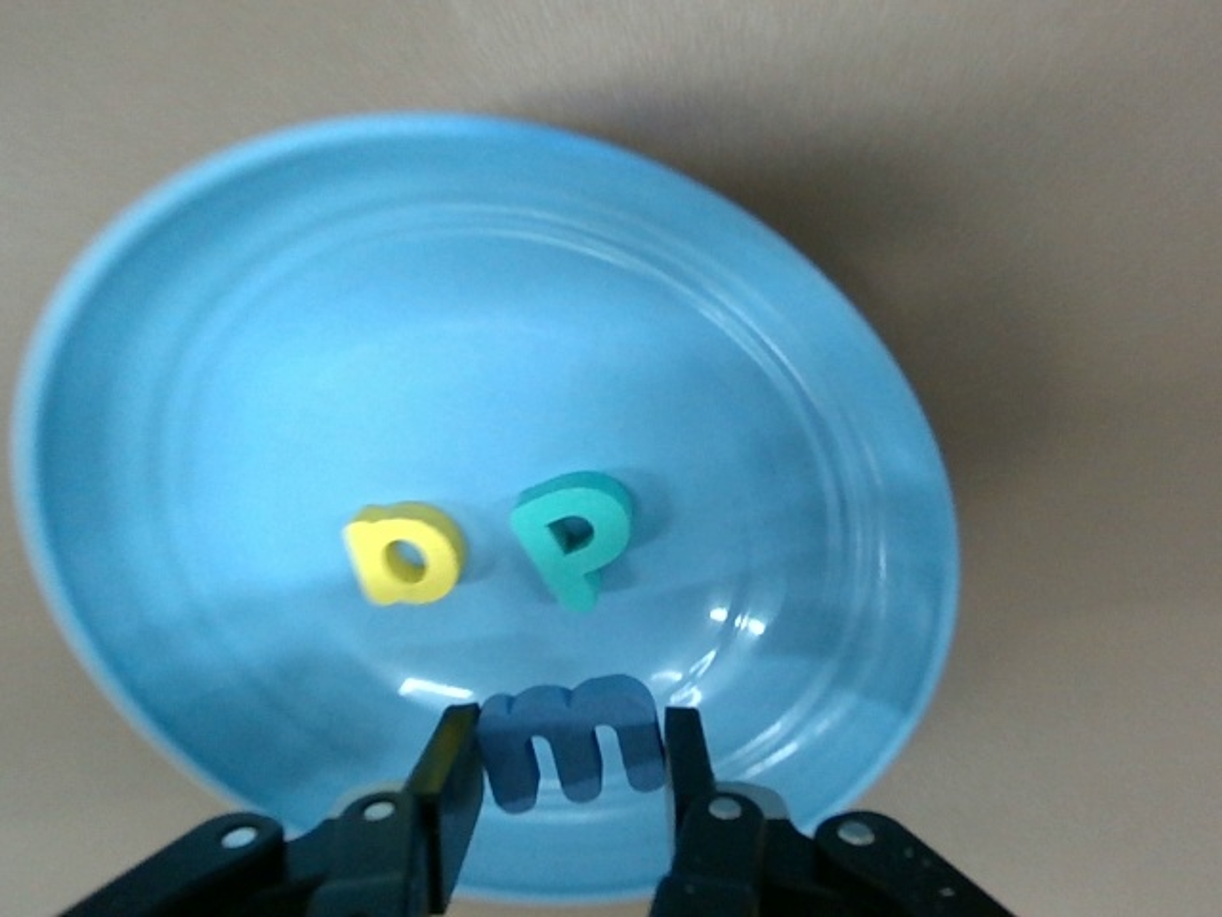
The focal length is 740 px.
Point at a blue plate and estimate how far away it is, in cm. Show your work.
Location: (230, 344)
Endpoints: (14, 472), (945, 475)
Size in pixels = sqrt((945 - 14)^2 + (475 - 472)^2) = 931 px
Physical size ≈ 18.4 cm
Depth = focal length * physical size / size in pixels = 740 * 18.4 / 931 = 14.6 cm
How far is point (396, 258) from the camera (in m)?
0.142
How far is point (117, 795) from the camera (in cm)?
23.4
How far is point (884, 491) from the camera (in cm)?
14.5
